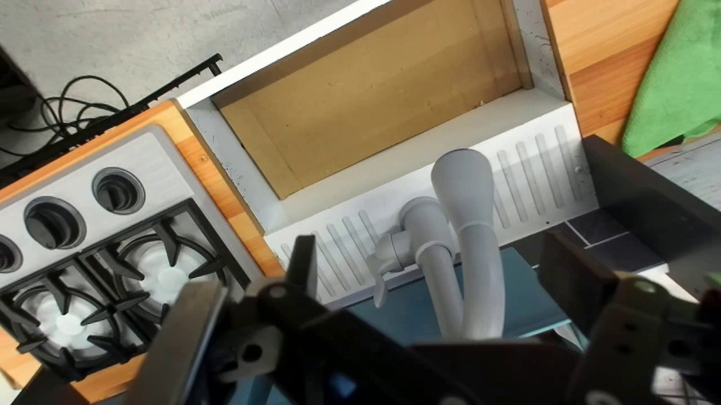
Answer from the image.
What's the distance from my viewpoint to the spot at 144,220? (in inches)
15.7

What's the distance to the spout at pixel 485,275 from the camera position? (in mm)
232

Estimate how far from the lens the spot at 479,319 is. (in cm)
22.5

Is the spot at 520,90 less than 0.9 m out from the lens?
Yes.

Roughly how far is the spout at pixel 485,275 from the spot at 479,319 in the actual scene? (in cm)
2.4

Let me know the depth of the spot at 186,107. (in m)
0.385

